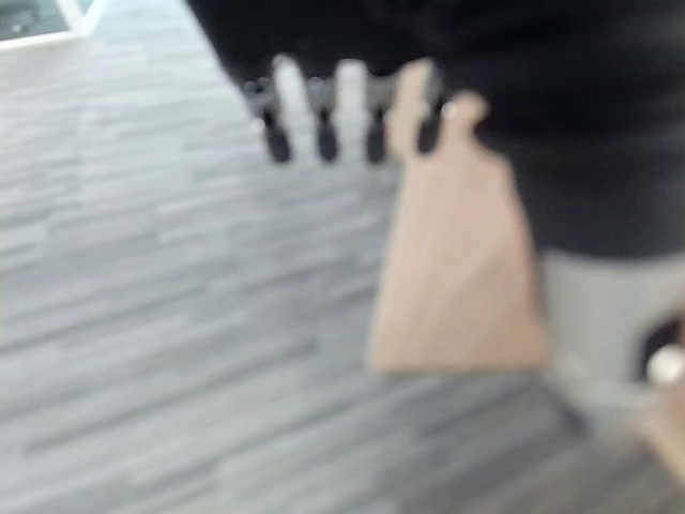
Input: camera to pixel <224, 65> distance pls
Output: Looks like 91mm.
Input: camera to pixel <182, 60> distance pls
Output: Looks like 1162mm.
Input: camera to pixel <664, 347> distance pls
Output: Looks like 110mm.
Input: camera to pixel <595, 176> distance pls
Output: Looks like 73mm.
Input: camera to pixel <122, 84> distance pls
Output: Looks like 1039mm.
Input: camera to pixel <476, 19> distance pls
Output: Looks like 61mm.
